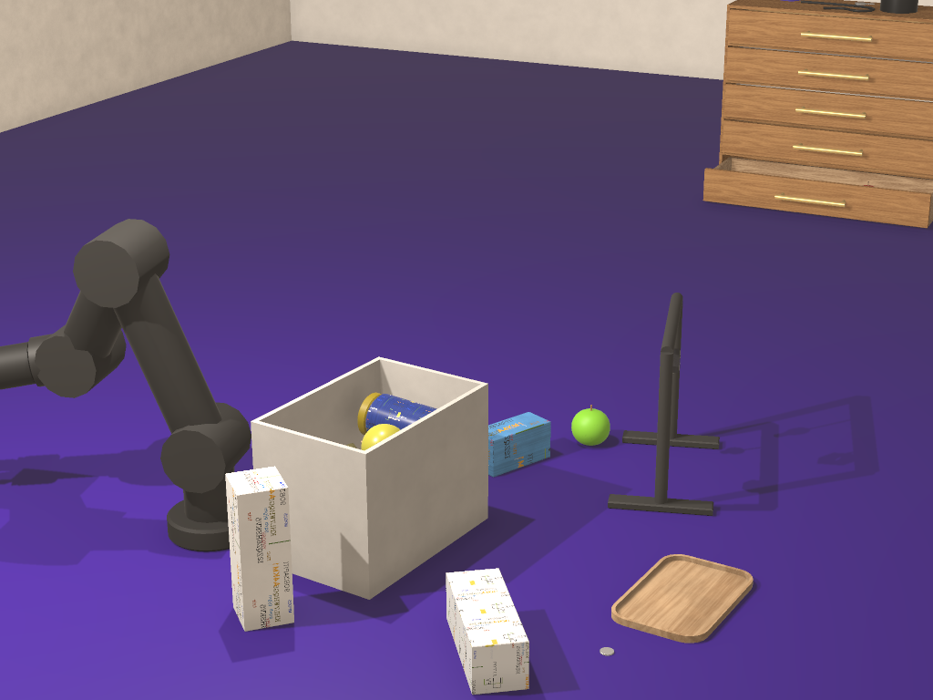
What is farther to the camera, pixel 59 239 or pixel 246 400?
pixel 59 239

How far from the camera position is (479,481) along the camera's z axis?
250.4 cm

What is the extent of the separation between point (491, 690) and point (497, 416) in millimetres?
880

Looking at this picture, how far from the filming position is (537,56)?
19.106 feet

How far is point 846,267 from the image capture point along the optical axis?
12.087 ft

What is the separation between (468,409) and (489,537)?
0.200m

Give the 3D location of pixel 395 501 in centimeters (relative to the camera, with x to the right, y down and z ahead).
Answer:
(-9.8, 21.0, 232.1)

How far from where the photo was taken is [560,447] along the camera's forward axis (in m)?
2.788

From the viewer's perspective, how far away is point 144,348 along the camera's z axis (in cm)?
237.8

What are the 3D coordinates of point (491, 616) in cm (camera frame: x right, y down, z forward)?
(3.2, 33.9, 213.3)

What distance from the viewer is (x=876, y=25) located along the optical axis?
396.9 centimetres

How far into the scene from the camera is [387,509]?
2308mm

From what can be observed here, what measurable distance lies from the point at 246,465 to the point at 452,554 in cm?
45.9

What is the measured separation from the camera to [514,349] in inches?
126.69

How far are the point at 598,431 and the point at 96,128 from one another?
2659 millimetres

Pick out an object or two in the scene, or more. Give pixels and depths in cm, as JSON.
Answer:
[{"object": "box", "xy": [260, 548], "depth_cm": 220.0}]

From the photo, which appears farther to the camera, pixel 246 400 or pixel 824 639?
pixel 246 400

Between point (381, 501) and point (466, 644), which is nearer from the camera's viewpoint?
point (466, 644)
